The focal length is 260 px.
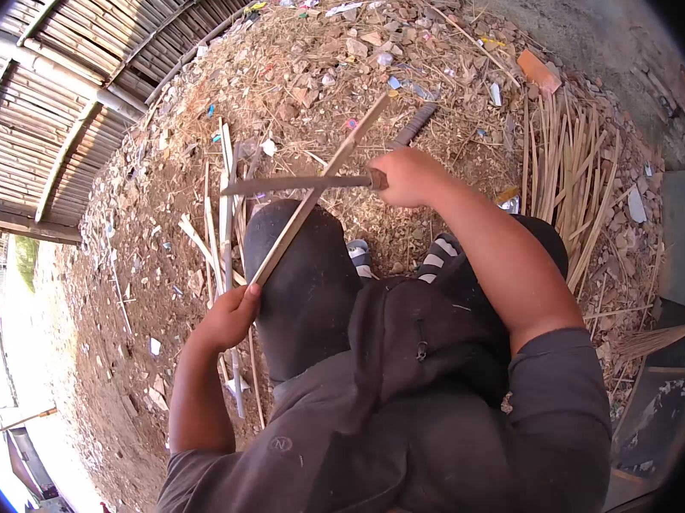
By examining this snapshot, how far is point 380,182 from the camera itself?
0.372 metres

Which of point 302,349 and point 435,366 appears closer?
point 435,366

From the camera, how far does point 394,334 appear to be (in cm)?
27.9

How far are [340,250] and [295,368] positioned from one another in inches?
8.49

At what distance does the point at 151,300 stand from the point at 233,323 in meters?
0.946

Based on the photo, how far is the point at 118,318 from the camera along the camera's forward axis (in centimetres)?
99.2

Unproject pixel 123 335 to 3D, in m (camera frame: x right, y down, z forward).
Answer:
(-1.140, 0.422, 0.974)

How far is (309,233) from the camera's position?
15.59 inches

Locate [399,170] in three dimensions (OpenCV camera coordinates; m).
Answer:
(0.081, -0.121, 0.350)

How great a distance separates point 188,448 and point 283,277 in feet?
1.003

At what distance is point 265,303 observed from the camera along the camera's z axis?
403 millimetres

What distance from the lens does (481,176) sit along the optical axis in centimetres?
73.0

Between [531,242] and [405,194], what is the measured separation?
0.605 feet

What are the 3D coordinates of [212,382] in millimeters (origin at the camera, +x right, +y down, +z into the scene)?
(-191, 188, 323)

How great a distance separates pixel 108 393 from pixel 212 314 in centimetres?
161.4

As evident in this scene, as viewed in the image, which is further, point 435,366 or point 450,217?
point 450,217

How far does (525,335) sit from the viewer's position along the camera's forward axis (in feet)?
0.766

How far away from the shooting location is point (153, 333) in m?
0.938

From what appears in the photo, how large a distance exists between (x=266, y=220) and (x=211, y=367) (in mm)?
242

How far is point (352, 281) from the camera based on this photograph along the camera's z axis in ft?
1.535
